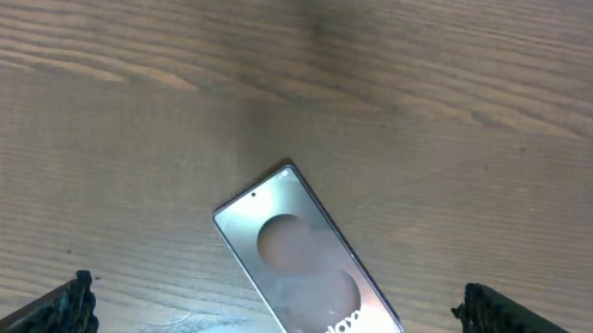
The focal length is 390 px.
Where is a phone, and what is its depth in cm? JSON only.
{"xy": [328, 306], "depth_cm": 30.4}
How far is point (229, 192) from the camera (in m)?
0.322
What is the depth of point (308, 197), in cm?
31.5
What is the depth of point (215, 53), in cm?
33.9
